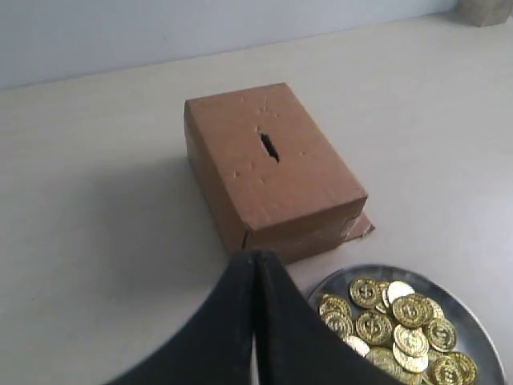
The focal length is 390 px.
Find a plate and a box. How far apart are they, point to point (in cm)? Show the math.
Plate: pixel (474, 342), depth ≈ 40.4 cm
Box: pixel (282, 192), depth ≈ 38.3 cm
Gap in the image plane ≈ 24.9 cm
Depth gap = 40.4 - 38.3 = 2.1 cm
Total distance = √(gap in the image plane² + depth gap²) = √(24.9² + 2.1²) = 25.0 cm
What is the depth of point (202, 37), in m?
0.67
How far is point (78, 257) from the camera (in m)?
0.43
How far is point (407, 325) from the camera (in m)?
0.41
